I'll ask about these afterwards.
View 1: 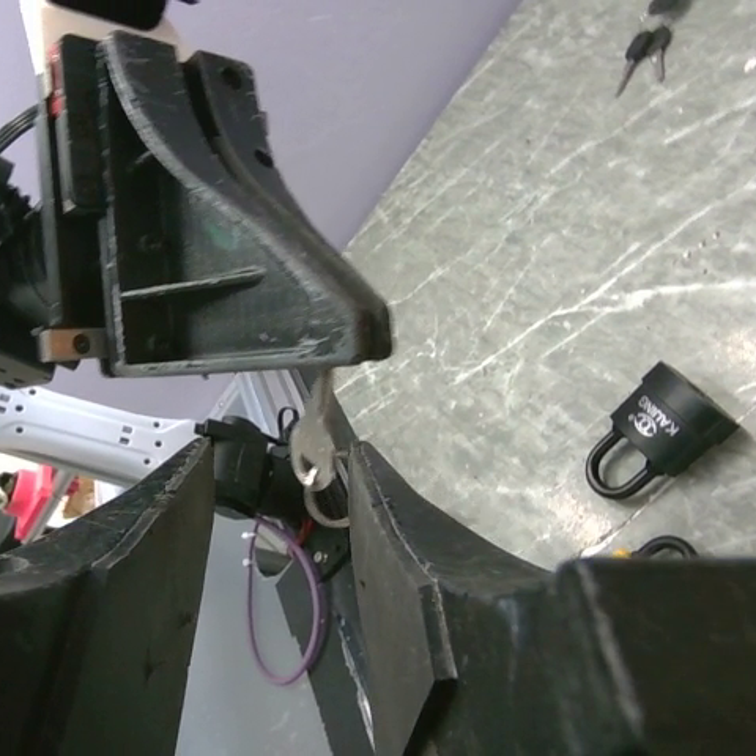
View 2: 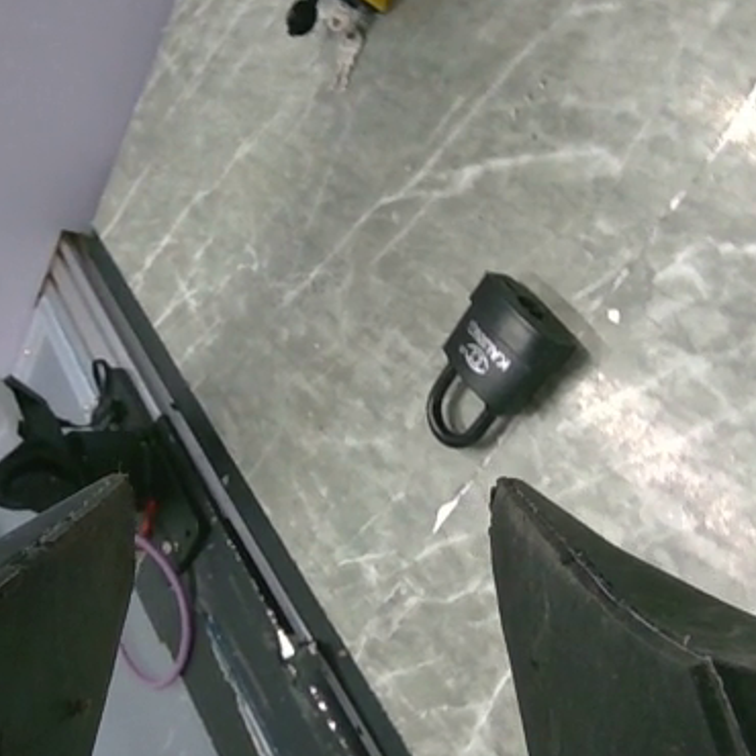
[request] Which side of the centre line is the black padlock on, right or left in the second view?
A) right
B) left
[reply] A)
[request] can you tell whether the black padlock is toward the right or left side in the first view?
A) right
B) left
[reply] A)
